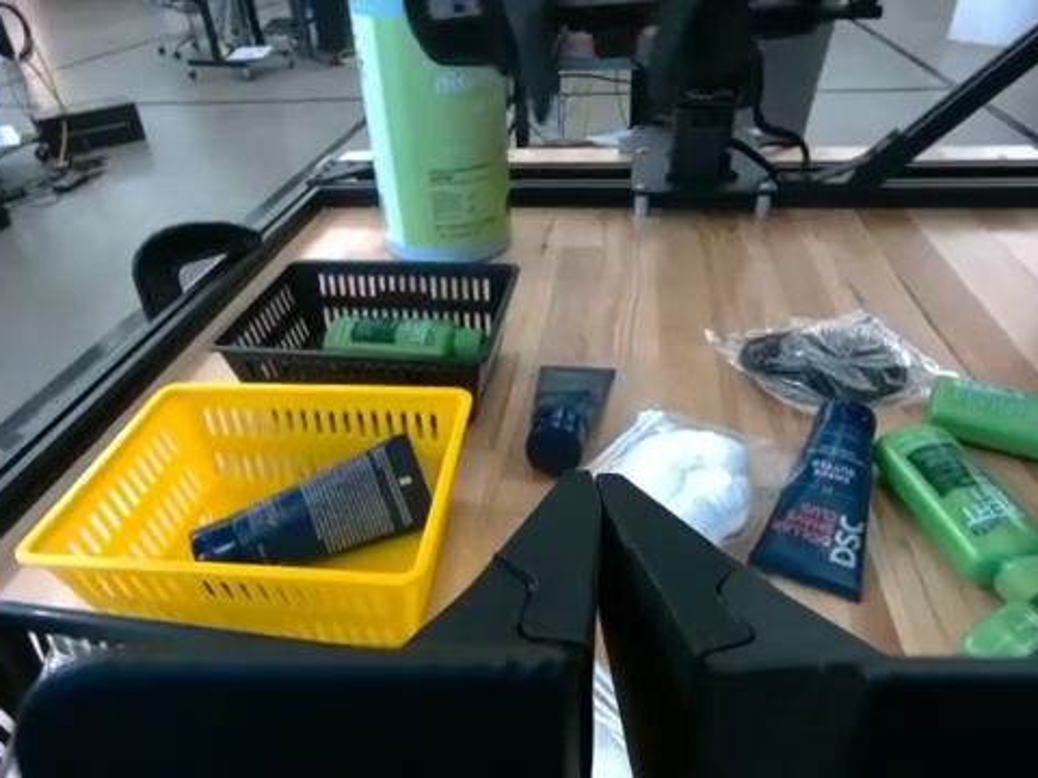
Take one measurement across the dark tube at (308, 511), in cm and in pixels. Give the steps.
Real size ≈ 3.5 cm
Edges: (295, 484), (330, 556)
Size in pixels = √((330 - 295)² + (556 - 484)²) = 80 px
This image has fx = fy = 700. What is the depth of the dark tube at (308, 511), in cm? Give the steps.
Distance = focal length · real size / size in pixels = 700 · 3.5 / 80 = 30.6 cm
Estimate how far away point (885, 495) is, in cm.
33.1
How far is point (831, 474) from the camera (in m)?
0.317
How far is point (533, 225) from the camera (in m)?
0.630
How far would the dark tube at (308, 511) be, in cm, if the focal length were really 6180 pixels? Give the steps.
Distance = focal length · real size / size in pixels = 6180 · 3.5 / 80 = 270.4 cm
